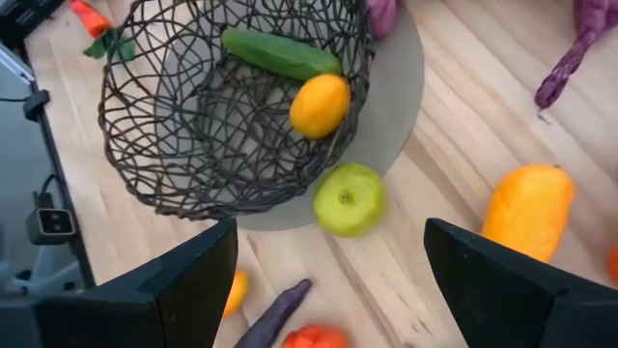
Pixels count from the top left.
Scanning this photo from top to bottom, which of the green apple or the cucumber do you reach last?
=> The green apple.
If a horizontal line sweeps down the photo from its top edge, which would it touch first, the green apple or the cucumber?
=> The cucumber.
